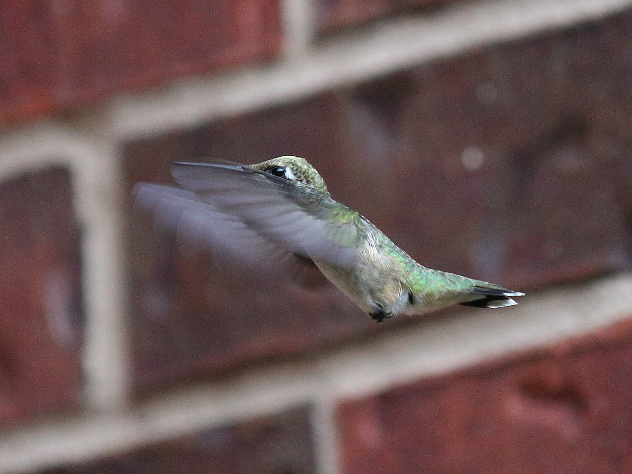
Question: So how far away from us is the hummingbird near x=303, y=233 in this picture in mm?
Answer: 322 millimetres

Question: So how far away from us is the red brick near x=499, y=218 in this picture in mm?
Answer: 441 millimetres

Question: So how far away from us is point x=615, y=166 in this picture in mm?
Answer: 436 millimetres

Question: So how far away from us is point x=109, y=62 in this picture in mm?
Answer: 467 millimetres

Question: So how far away from us is point x=571, y=220 in this picture in mm?
Answer: 438 millimetres

Question: So how far away from us is point x=418, y=223 in this picture in mm?
Answer: 444 millimetres

Question: How far is point x=571, y=220 from the red brick near x=499, y=218 in mm?
Answer: 22 millimetres

